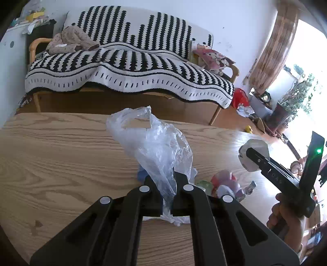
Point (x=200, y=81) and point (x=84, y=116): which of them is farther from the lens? point (x=200, y=81)
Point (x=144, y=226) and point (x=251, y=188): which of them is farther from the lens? point (x=251, y=188)
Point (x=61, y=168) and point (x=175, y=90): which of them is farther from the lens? point (x=175, y=90)
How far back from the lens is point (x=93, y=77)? approx. 55.4 centimetres
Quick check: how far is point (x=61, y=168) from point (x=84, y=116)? approx. 15.2 centimetres
